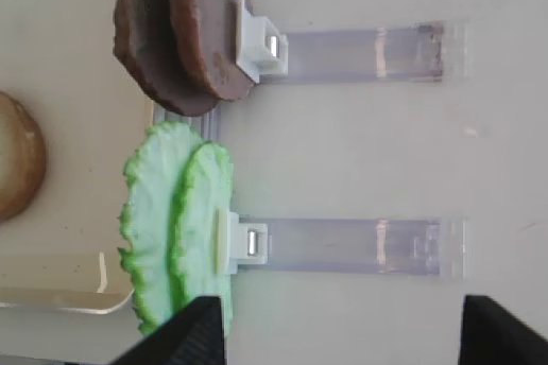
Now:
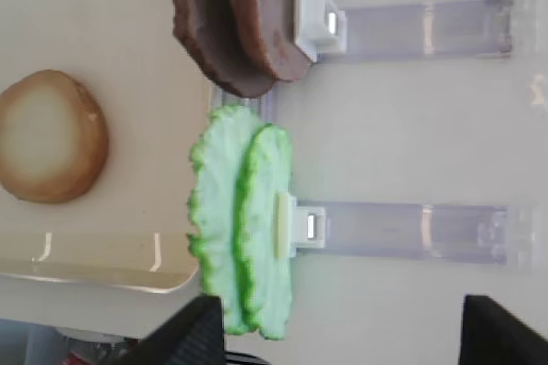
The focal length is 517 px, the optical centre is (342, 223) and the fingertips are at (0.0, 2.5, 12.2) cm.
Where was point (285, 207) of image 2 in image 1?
[224, 223]
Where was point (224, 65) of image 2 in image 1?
[165, 83]
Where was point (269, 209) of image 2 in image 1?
[207, 225]
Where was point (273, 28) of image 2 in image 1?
[214, 49]
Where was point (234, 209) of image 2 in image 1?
[170, 224]
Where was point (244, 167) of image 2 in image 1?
[181, 182]
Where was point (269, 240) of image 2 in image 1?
[207, 255]
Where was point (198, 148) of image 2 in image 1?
[132, 162]
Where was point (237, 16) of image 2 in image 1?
[177, 37]
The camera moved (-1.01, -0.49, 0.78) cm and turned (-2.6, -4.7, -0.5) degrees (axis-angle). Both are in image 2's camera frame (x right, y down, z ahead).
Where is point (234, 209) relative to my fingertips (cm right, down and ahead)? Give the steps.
Same point in image 1: (170, 224)
Lens distortion: small
Corrected for the turn = (170, 224) rotated by (2.6, 4.7, 0.5) degrees = (216, 199)
Shift in x = 216 - 234 = -18 px
Pixels from centre = 216 - 342 = -126 px
Depth = (focal length * move right - pixels from centre * move ahead) / shift = (517 * (-1.01) - (-126) * 0.78) / (-18) = (-522.17 - (-98.28)) / (-18) = -423.89 / (-18) = 23.5 cm
Right of the camera = (x - centre x) * depth / focal length = (234 - 342) * 23.5 / 517 = -4.9 cm
Down from the camera = (y - centre y) * depth / focal length = (209 - 223) * 23.5 / 517 = -0.6 cm
Offset = (right, down, depth) - fingertips = (-4.9, -0.6, 23.5) - (0.0, 2.5, 12.2) = (-4.9, -3.1, 11.3) cm
Between the fingers? no
